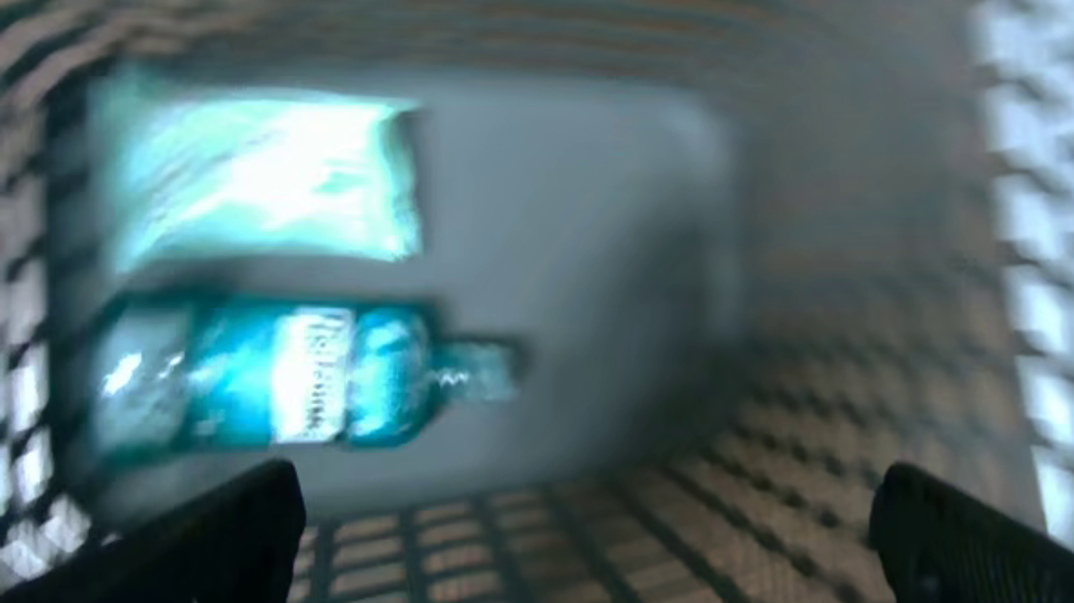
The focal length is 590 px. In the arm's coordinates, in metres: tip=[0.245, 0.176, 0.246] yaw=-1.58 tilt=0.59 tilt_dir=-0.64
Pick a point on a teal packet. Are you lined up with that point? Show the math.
Teal packet: at (243, 171)
Where the gripper would land: (423, 356)
Error right in the image ≈ -0.085 m
Error up in the image ≈ 0.092 m
Image right, in the arm's axes = (cos(yaw), sin(yaw)) = (cos(-1.58), sin(-1.58)) = (-0.009, -1.000)
Image up, in the arm's axes = (-sin(yaw), cos(yaw)) = (1.000, -0.009)
Move = error right × image right + error up × image up = -0.085 × (-0.009, -1.000) + 0.092 × (1.000, -0.009) = (0.093, 0.084) m
New position = tip + move = (0.245, 0.176) + (0.093, 0.084) = (0.338, 0.260) m
Distance to move = √(0.093² + 0.084²) = 0.125 m
Lined up (within 0.02 m)? 0.125 ≥ 0.02, so no
